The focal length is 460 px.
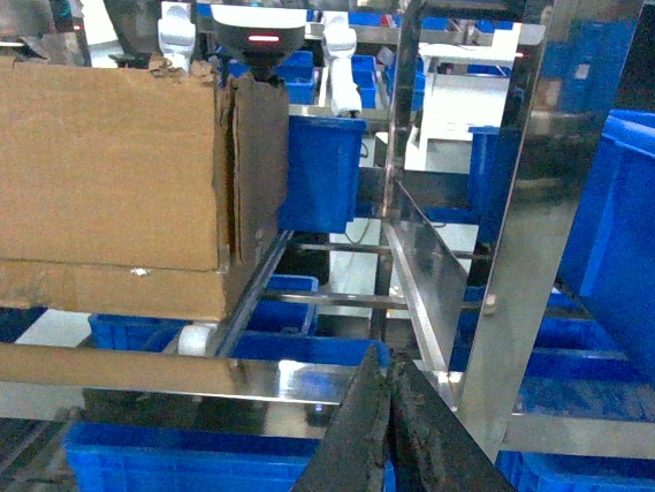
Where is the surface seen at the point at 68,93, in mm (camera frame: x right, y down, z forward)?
(-182, -107, 329)

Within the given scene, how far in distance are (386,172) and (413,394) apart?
3.047 ft

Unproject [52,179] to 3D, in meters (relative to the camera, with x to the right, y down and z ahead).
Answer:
(-0.204, -0.050, 0.347)

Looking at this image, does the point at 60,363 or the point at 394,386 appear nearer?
the point at 394,386

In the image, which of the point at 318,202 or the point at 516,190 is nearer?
the point at 516,190

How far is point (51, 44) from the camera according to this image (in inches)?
37.50

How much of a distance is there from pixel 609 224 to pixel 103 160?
0.408 metres

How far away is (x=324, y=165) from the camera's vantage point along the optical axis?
0.706 m

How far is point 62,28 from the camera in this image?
938 millimetres

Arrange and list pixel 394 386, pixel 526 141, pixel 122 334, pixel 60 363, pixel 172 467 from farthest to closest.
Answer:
pixel 122 334 > pixel 172 467 > pixel 60 363 > pixel 526 141 > pixel 394 386

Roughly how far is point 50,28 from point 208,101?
0.828m

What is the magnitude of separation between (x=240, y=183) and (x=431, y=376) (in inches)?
8.03

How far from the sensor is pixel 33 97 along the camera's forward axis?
33.1cm

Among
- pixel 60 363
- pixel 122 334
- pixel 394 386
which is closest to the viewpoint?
pixel 394 386

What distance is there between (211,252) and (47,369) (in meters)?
0.138

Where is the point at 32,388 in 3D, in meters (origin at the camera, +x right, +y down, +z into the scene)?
(-0.203, 0.099, 0.321)

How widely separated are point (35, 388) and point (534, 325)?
334 millimetres

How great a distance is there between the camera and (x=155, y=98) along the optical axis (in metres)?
0.328

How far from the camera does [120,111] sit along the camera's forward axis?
1.086 feet

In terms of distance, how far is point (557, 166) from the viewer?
0.228 metres

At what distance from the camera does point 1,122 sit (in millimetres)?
335

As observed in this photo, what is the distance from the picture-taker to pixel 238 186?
36.0cm

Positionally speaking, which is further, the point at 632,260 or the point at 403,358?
the point at 632,260
